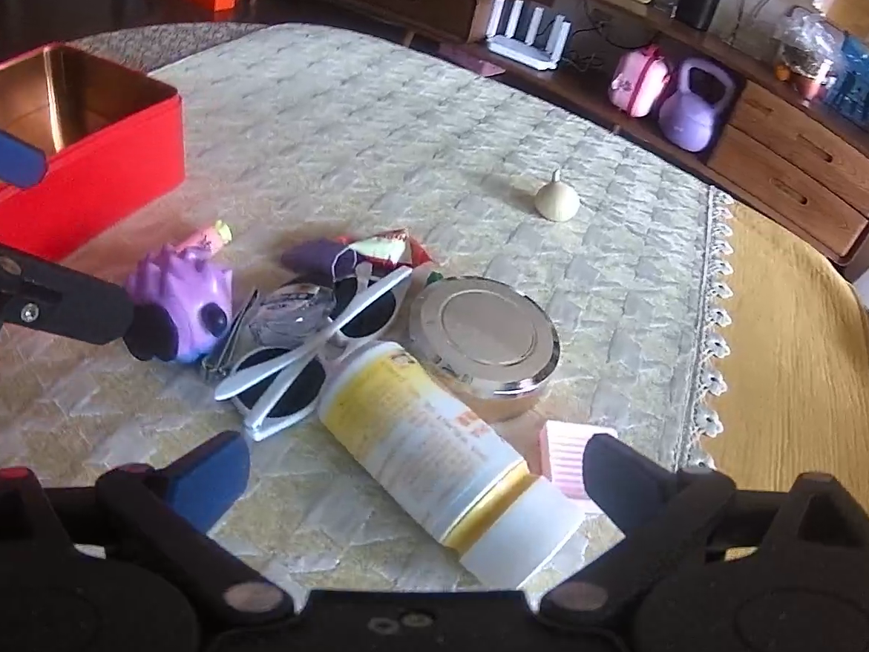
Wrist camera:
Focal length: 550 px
Query: how wide would u say the plastic bottle @ column 436, row 457 is
I need it in centimeters. Digits only.
Result: 4.3
Query: Tell me the distance from the camera to the plastic bottle @ column 436, row 457. I need it in centimeters. Digits only.
Result: 18.7
